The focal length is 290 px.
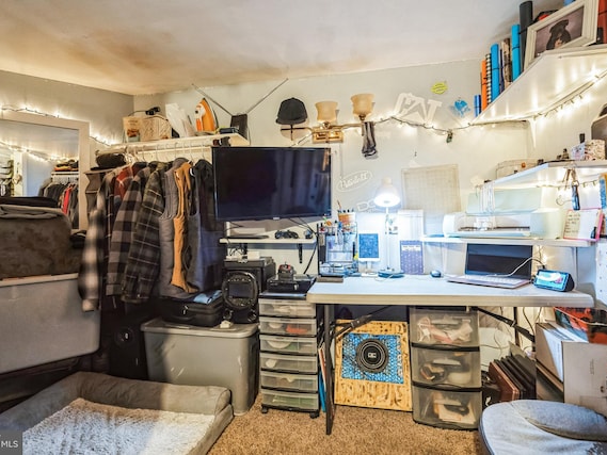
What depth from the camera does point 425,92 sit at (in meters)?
2.25

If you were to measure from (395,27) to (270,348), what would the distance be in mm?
2120

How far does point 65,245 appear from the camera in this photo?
1.84 metres

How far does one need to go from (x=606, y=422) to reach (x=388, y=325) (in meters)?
0.99

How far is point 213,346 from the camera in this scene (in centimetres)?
187

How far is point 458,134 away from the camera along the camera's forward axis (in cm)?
222

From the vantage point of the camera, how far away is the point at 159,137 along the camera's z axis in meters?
2.28

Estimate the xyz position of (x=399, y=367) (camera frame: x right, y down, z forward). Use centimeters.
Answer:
(60, 88, 186)

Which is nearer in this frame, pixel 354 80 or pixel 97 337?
pixel 97 337

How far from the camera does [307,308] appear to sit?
1.82 m

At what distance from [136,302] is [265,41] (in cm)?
186

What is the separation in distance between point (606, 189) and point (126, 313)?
107 inches

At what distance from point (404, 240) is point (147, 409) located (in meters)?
2.03

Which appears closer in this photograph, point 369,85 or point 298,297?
point 298,297

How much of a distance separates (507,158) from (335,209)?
4.16ft

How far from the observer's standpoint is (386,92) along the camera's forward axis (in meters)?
2.28

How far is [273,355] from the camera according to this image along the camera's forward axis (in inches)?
72.3

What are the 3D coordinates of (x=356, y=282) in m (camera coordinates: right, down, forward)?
(0.33, 0.35, 1.87)

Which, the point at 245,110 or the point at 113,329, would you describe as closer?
the point at 113,329

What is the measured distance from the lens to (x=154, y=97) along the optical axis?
2.59 meters

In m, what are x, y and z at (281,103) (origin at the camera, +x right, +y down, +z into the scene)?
(-0.19, -1.01, 2.37)
